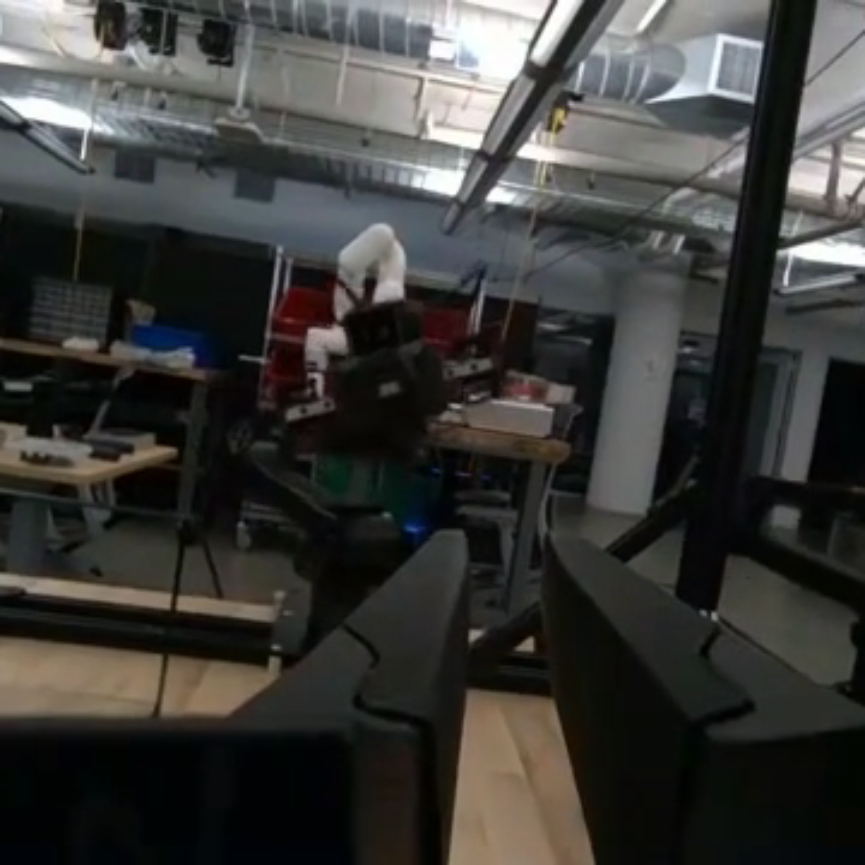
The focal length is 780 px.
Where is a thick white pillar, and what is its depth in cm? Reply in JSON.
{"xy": [647, 303], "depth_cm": 510.2}
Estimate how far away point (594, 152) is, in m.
4.608
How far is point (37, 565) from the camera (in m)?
2.875
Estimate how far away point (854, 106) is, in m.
3.563
